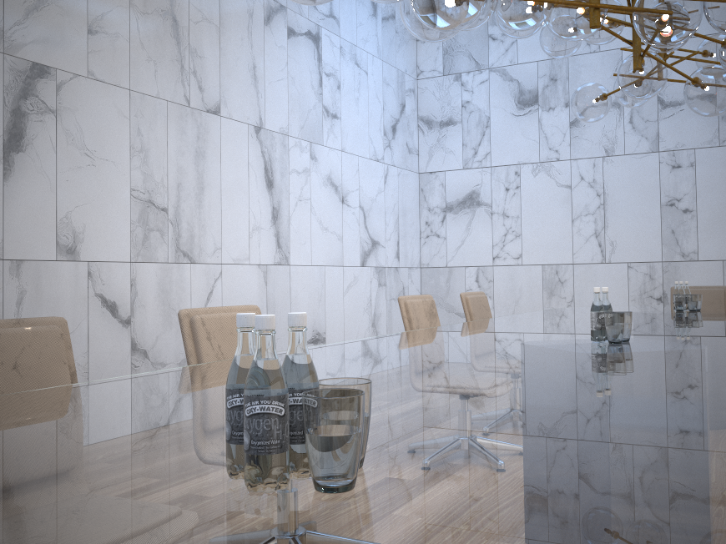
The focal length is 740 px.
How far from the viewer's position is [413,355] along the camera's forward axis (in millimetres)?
2484

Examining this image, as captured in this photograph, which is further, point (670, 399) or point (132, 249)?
point (132, 249)

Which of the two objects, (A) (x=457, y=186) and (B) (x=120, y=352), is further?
(A) (x=457, y=186)

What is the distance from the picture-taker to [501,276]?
362 inches

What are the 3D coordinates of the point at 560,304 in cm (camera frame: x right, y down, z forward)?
(237, 39, 884)

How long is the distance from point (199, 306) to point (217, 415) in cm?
466

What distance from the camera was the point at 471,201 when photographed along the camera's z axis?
9.40 metres

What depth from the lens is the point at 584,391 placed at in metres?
1.64

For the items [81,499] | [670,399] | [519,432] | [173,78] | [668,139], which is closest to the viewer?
[81,499]

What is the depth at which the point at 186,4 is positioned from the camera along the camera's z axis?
591cm

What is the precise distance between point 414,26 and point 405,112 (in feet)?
21.7

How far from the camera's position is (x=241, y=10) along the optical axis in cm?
652

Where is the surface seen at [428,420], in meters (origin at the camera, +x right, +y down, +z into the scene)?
(0.12, 0.27, 1.33)

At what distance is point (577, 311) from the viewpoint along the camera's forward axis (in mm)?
5480

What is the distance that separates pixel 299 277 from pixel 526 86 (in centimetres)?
395

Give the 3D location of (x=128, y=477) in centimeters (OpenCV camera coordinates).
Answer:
(-31, 27, 99)

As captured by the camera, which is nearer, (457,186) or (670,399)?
(670,399)

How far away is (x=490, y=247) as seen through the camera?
365 inches

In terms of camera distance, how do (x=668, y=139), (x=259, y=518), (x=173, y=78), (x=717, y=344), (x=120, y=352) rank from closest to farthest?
(x=259, y=518) → (x=717, y=344) → (x=120, y=352) → (x=173, y=78) → (x=668, y=139)

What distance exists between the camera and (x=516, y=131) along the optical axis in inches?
358

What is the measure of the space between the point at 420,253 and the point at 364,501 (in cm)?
892

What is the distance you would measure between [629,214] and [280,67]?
4.31 m

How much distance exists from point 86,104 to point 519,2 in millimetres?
3063
